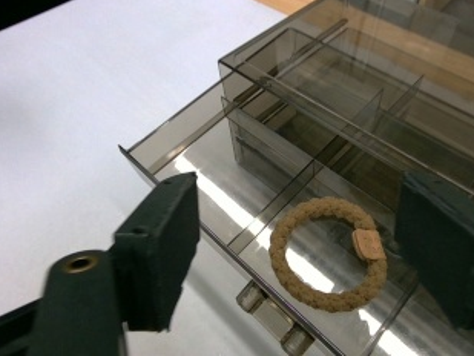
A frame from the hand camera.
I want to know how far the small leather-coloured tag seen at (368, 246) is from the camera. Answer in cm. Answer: ~15.2 cm.
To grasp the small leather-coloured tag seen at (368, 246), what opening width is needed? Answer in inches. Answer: ~0.5 in.
